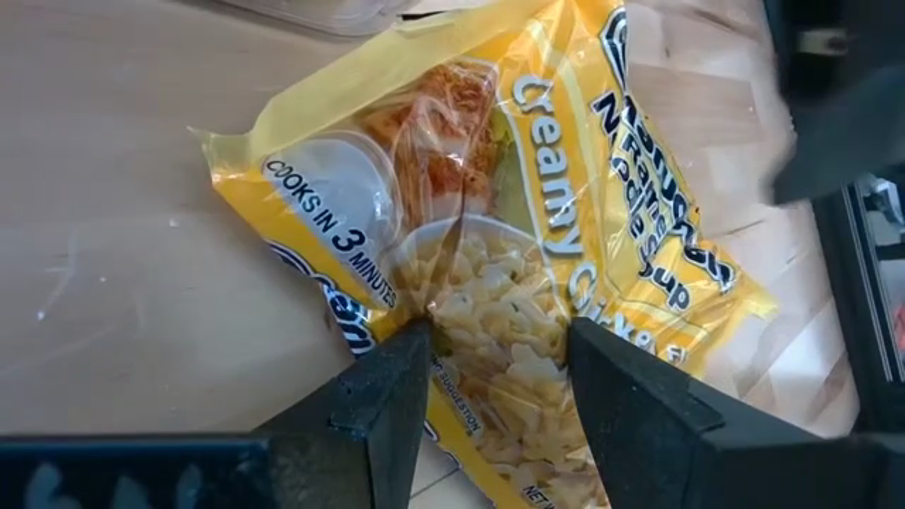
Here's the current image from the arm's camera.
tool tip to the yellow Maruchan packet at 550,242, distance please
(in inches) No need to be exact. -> 1
